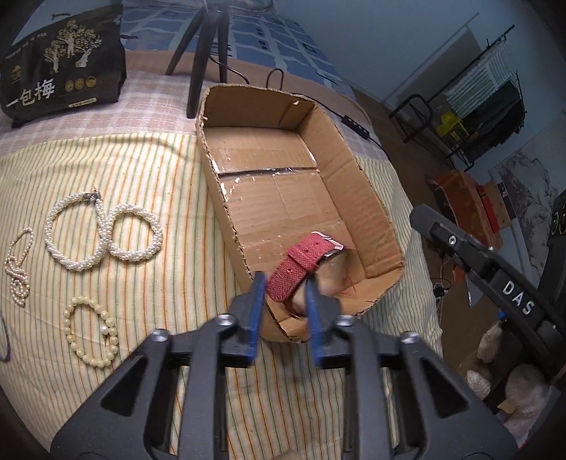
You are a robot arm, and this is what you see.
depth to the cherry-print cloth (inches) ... Not found
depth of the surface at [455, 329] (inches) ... 36.2
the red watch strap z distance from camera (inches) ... 4.4
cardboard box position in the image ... [356, 166]
